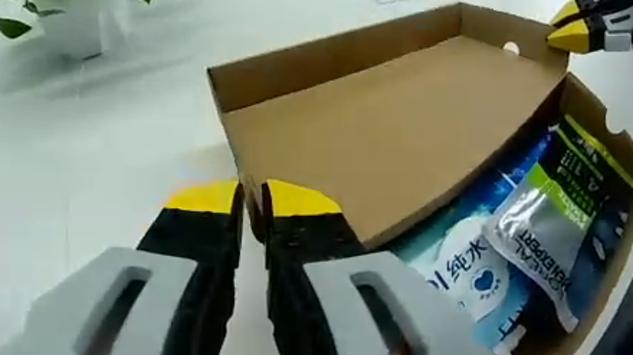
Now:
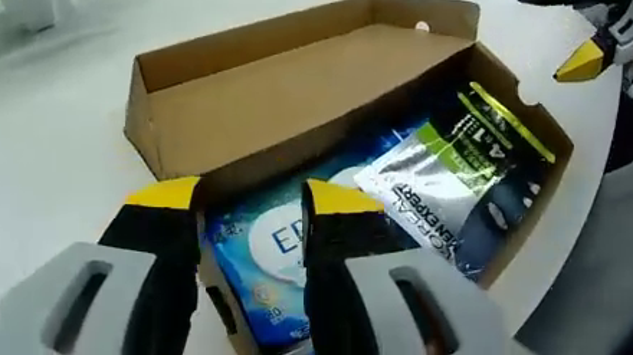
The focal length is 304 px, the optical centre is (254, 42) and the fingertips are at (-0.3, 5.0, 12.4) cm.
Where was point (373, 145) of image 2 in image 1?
[487, 191]
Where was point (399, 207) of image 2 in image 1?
[521, 255]
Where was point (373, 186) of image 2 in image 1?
[497, 235]
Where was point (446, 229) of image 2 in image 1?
[560, 269]
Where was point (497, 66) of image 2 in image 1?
[587, 97]
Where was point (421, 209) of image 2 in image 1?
[540, 253]
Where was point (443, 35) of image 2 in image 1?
[530, 59]
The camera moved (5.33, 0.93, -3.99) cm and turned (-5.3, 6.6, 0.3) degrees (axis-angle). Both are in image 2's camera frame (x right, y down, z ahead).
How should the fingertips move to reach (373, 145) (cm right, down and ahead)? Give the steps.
Same point in image 1: (487, 191)
Lens distortion: too large to triangulate
Depth by eye ~ 21.6 cm
Right of the camera ~ 9.3 cm
Down from the camera ~ 8.1 cm
From the fingertips = (right, down, depth) - fingertips = (9.3, 8.1, 21.6) - (-0.3, 5.0, 12.4) = (9.6, 3.1, 9.2) cm
Is that point where the fingertips would close? no
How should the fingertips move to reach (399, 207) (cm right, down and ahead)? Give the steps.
Same point in image 1: (521, 255)
Lens distortion: too large to triangulate
Depth by eye ~ 15.8 cm
Right of the camera ~ 9.3 cm
Down from the camera ~ 10.6 cm
From the fingertips = (right, down, depth) - fingertips = (9.3, 10.6, 15.8) - (-0.3, 5.0, 12.4) = (9.6, 5.6, 3.4) cm
Is that point where the fingertips would close? no
